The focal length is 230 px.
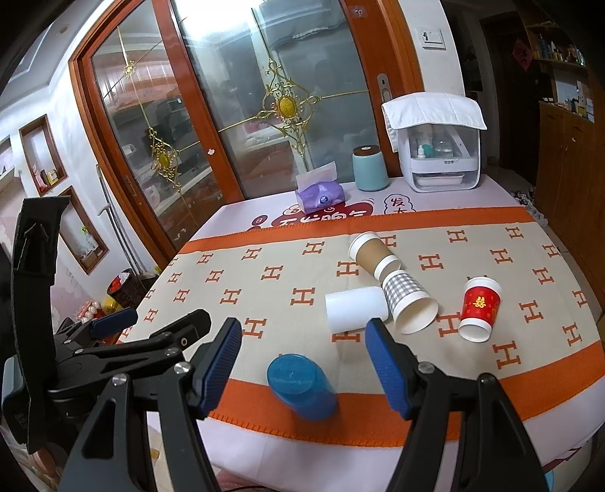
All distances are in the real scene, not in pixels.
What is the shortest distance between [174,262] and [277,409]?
621 mm

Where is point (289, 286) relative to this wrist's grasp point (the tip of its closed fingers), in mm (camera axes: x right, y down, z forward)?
(-30, 16, 345)

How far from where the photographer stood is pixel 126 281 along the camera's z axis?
1186 mm

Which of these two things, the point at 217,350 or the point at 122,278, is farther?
the point at 122,278

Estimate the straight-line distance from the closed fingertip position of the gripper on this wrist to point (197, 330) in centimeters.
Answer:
7.0

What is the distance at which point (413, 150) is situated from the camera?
1.775ft

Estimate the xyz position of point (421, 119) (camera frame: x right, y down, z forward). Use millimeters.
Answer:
(304, -364, 455)

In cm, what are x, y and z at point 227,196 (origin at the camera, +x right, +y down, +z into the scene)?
(-33.9, -28.5, 96.2)

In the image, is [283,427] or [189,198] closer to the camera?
[283,427]

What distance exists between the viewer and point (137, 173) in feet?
3.381

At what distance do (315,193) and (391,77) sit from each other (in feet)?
1.606

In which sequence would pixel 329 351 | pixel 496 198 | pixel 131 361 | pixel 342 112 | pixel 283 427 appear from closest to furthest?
pixel 131 361
pixel 283 427
pixel 329 351
pixel 496 198
pixel 342 112

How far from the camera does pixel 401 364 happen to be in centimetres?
7.9

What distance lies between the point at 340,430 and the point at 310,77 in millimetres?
919

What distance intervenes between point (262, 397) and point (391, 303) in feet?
0.785

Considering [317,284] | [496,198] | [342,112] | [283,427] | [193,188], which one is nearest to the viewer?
[283,427]

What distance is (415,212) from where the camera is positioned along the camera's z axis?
21.61 inches

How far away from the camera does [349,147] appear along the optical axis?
30.04 inches

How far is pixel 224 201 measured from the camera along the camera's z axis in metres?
1.076

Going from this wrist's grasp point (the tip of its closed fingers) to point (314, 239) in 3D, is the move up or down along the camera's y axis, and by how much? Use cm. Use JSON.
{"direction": "up", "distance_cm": 9.0}

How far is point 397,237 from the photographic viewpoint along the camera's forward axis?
495mm

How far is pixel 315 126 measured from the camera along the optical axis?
732mm

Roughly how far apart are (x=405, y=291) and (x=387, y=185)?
520 mm

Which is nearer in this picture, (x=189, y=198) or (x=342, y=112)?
(x=342, y=112)

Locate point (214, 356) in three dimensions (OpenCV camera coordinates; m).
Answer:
(-0.036, 0.039, 0.084)

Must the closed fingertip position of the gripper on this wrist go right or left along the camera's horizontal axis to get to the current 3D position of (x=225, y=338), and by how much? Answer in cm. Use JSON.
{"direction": "left", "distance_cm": 3.6}

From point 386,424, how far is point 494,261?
371 millimetres
